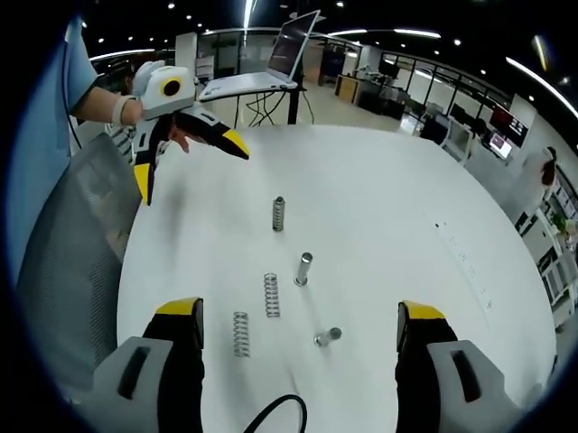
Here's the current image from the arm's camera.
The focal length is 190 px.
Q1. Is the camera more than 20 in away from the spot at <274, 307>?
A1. no

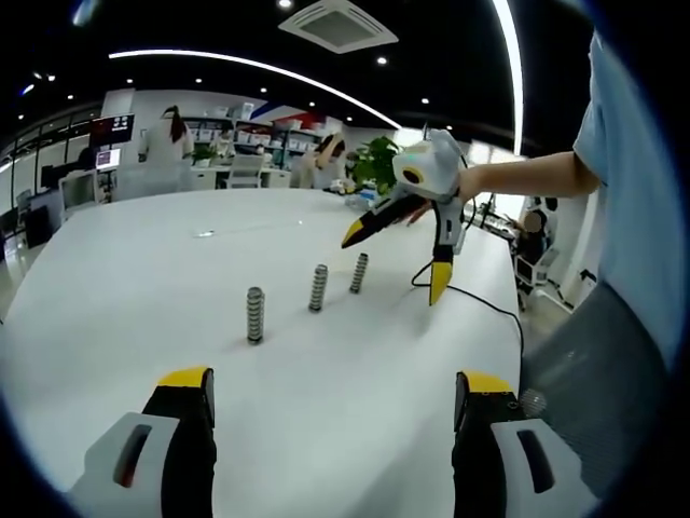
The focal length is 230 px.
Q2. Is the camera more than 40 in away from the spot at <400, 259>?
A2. no

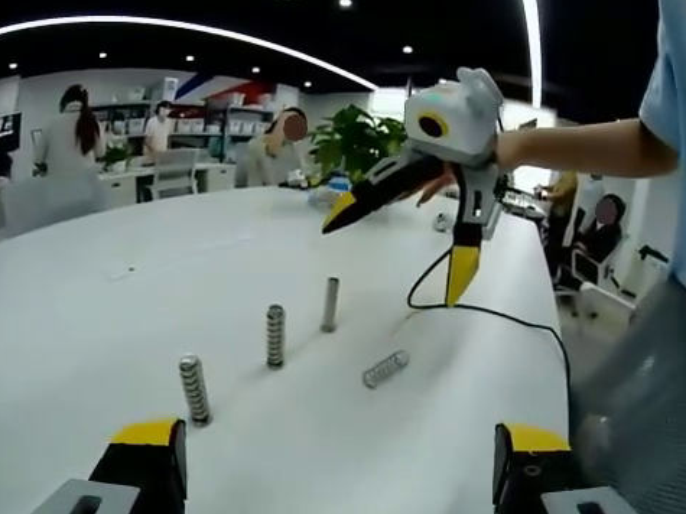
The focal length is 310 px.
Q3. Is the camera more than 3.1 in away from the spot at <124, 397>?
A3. yes

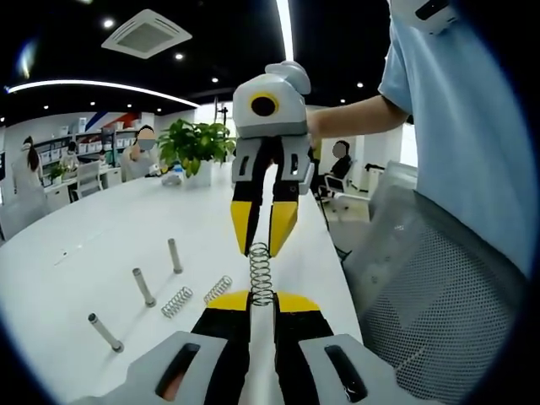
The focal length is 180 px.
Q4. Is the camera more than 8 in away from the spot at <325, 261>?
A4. yes

